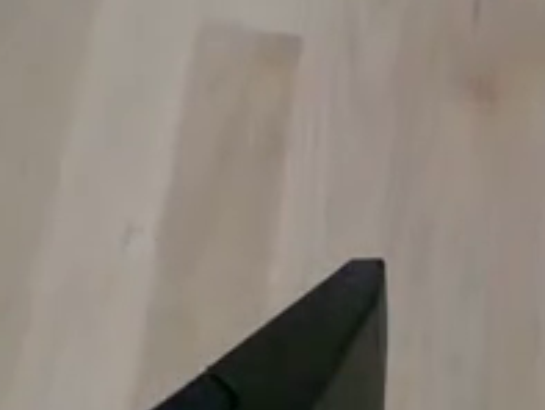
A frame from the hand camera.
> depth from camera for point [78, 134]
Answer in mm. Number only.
411
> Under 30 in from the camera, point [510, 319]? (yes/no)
Yes.
